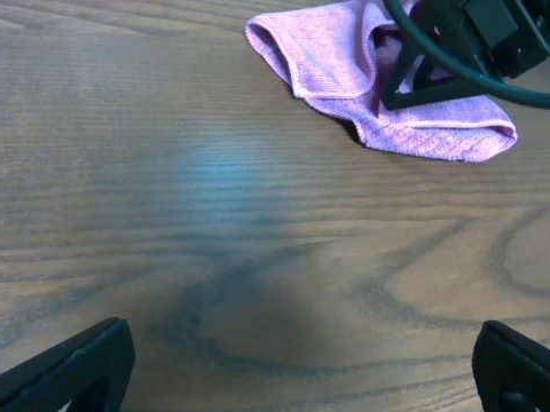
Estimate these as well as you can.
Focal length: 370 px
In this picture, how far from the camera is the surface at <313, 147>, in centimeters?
Roughly 26.0cm.

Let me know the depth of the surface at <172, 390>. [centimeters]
17.2cm, roughly.

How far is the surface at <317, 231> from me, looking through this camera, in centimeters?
It's 22.8cm away.

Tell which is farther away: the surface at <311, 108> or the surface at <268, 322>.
That would be the surface at <311, 108>.

